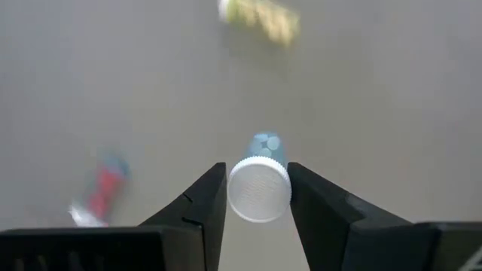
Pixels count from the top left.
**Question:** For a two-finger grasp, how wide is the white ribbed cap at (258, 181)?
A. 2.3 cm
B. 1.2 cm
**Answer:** A. 2.3 cm

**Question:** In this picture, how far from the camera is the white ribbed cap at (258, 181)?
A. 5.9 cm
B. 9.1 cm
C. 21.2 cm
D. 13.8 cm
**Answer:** B. 9.1 cm

